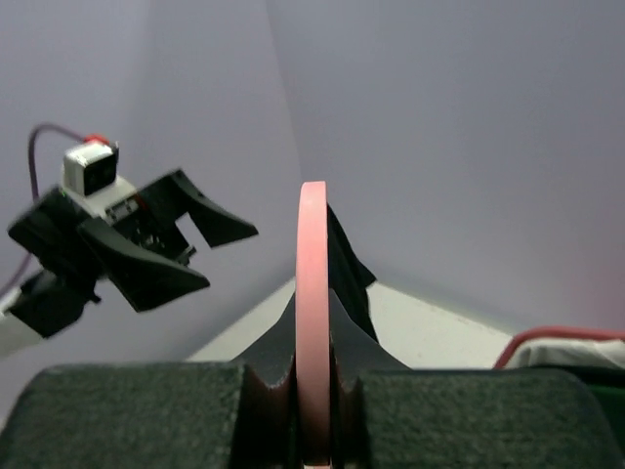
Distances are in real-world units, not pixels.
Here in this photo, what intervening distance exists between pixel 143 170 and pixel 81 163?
505 millimetres

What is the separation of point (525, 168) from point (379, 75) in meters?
0.356

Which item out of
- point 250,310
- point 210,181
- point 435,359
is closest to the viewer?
point 435,359

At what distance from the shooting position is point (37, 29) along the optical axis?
646 millimetres

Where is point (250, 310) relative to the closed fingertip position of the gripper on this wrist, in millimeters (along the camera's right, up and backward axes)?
(-205, -188, -987)

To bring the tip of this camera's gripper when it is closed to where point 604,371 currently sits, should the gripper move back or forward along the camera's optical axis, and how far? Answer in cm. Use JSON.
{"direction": "forward", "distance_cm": 25.3}

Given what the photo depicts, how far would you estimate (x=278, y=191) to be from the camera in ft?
3.684

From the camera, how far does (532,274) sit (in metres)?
0.791

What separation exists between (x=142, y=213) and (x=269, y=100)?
69.5cm

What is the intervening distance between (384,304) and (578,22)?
28.25 inches

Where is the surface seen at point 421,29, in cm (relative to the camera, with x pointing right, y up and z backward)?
(18.9, 39.4, -71.1)

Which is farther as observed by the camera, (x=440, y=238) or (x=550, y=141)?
(x=440, y=238)

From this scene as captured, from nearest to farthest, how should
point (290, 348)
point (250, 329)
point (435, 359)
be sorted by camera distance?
point (290, 348) < point (435, 359) < point (250, 329)

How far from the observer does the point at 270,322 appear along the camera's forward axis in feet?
3.460

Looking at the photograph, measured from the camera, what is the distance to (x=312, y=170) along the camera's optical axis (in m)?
1.133

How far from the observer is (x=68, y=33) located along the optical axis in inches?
26.65

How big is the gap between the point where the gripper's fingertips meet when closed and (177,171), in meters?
0.351

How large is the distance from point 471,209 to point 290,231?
0.560 meters

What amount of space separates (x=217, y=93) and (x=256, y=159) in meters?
0.197

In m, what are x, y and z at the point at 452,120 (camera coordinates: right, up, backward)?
(0.261, 0.236, -0.754)

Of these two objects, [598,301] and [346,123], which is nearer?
[598,301]

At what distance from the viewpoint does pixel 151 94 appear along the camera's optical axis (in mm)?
802

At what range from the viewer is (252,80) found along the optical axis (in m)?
0.968

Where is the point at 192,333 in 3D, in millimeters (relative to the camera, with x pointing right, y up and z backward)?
(-341, -249, -1025)

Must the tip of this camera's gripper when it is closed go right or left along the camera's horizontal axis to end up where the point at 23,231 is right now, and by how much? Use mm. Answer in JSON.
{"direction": "left", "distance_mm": 307}

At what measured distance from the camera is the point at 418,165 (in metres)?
0.863

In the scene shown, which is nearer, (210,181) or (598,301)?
(598,301)
